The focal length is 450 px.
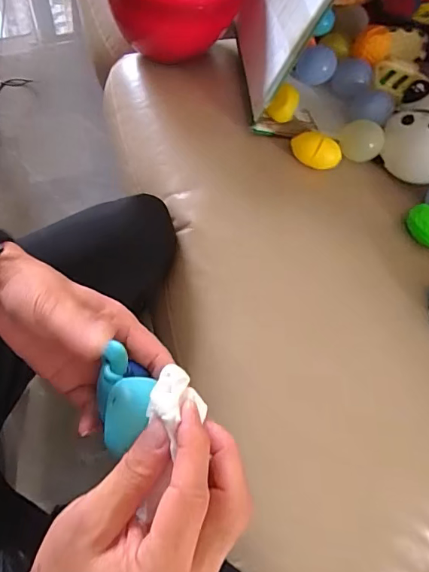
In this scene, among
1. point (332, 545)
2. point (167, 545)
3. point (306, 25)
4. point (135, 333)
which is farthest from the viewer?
point (332, 545)

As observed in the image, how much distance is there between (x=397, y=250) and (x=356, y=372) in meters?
0.167

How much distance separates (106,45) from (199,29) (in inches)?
7.74

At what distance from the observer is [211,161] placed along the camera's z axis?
1.898 ft

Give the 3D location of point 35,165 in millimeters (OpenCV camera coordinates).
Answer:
(-460, -312, 1058)

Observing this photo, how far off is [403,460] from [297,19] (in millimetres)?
503

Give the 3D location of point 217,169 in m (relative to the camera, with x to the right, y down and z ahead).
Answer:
(-0.001, -0.156, 0.576)

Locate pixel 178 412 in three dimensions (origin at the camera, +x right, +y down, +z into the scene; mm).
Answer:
(-23, 68, 264)

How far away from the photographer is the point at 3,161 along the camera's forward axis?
104.3 cm

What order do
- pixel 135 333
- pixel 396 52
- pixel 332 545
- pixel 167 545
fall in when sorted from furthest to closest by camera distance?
pixel 396 52 > pixel 332 545 > pixel 135 333 > pixel 167 545

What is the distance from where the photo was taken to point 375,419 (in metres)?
0.585

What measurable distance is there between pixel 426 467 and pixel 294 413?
0.155 meters

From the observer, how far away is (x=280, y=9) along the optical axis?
51.1 cm

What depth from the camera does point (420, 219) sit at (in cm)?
59.4

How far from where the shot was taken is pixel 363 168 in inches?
24.60

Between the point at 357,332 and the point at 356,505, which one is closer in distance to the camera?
the point at 356,505

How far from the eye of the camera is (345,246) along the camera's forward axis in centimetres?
61.5

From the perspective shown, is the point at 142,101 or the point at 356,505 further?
the point at 142,101

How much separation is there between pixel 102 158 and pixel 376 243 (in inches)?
28.28

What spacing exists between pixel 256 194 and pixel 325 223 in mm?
100

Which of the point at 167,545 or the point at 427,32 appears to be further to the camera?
the point at 427,32

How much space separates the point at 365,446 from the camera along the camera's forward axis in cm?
57.0

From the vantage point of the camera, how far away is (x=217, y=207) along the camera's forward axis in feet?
1.855
